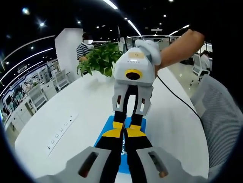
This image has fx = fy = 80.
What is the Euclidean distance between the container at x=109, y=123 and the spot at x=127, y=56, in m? Straight line: 0.211 meters.
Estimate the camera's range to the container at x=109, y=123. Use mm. It's about 246 millimeters away.
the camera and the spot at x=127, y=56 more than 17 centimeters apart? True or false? False.
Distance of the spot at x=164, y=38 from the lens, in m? About 4.314 meters.
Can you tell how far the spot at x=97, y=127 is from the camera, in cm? Close to 28.4 centimeters.
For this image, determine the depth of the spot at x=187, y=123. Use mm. The depth is 213 millimeters.
